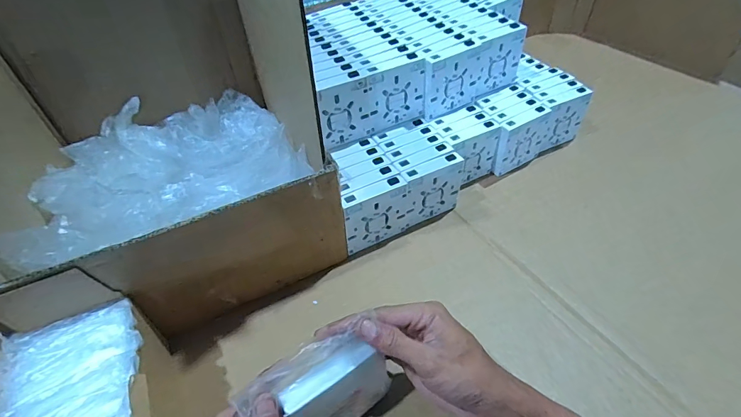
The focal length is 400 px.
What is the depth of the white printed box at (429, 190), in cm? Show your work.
Endpoints: (456, 151), (406, 228)
Real span ≈ 12.1 cm
Span in the image = √((456 - 406)² + (228 - 151)²) = 92 px
Depth = focal length × real span / span in the image = 400 × 12.1 / 92 = 52.6 cm
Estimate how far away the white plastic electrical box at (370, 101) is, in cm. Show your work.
Endpoints: (319, 116), (424, 80)
Real span ≈ 14.6 cm
Span in the image = √((424 - 319)² + (116 - 80)²) = 111 px
Depth = focal length × real span / span in the image = 400 × 14.6 / 111 = 52.6 cm
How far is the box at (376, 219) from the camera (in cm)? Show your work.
Endpoints: (400, 176), (348, 254)
Real span ≈ 11.8 cm
Span in the image = √((400 - 348)² + (254 - 176)²) = 94 px
Depth = focal length × real span / span in the image = 400 × 11.8 / 94 = 50.2 cm
